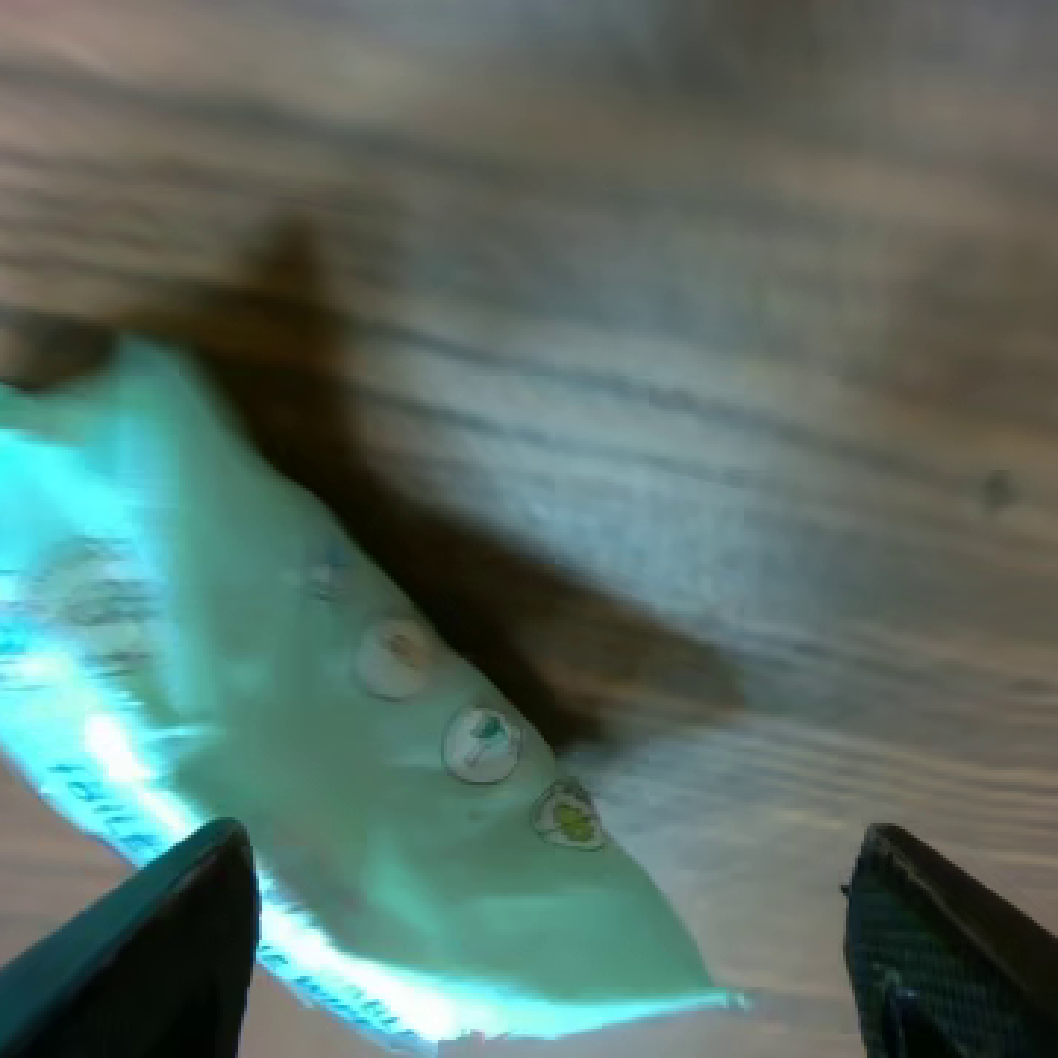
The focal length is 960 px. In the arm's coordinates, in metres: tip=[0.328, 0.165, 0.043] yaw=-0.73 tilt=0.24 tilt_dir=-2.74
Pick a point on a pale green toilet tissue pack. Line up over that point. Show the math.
Pale green toilet tissue pack: pixel (198, 671)
Where the gripper would land: (587, 549)
Offset right in the picture ~ -0.044 m
Offset up in the picture ~ 0.002 m
Picture right, in the arm's axes = (cos(yaw), sin(yaw)) = (cos(-0.73), sin(-0.73)) = (0.745, -0.667)
Picture up, in the arm's axes = (-sin(yaw), cos(yaw)) = (0.667, 0.745)
Move = offset right * picture right + offset up * picture up = -0.044 * (0.745, -0.667) + 0.002 * (0.667, 0.745) = (-0.031, 0.031) m
Target = tip + move = (0.328, 0.165) + (-0.031, 0.031) = (0.297, 0.196) m
Distance to move = sqrt((-0.031)**2 + 0.031**2) = 0.044 m
Lined up to begin with (within 0.02 m)? 0.044 >= 0.02, so no
